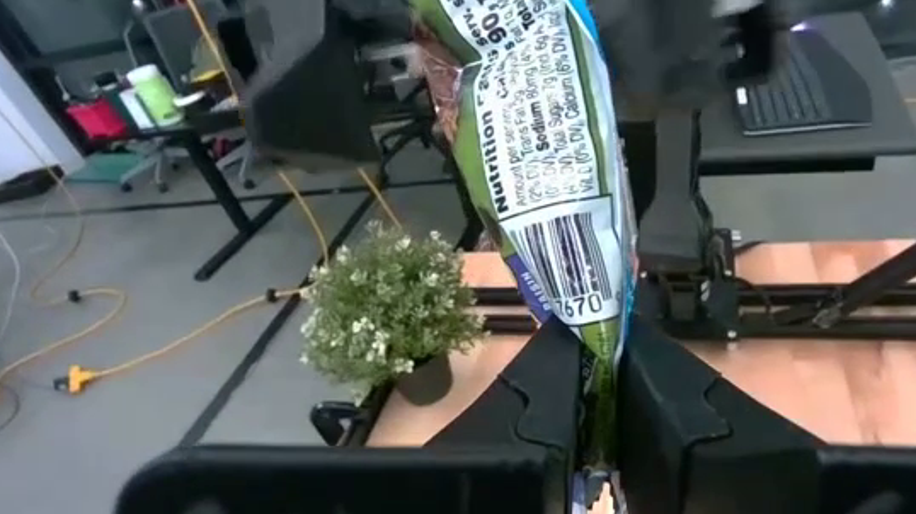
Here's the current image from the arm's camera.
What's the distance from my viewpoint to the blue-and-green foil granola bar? 100 millimeters
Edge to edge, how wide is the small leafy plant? 194 millimeters
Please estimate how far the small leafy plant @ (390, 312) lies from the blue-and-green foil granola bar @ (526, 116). 481 millimeters
